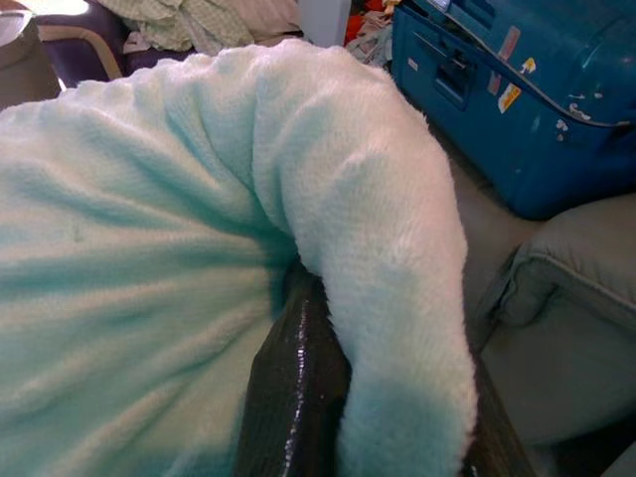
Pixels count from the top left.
distance camera to the point at <178, 113> ... 10.7 cm
viewer distance to the point at <552, 44> ... 51.5 cm
farthest of the point at <580, 265> and the point at <383, 30> ... the point at <383, 30>
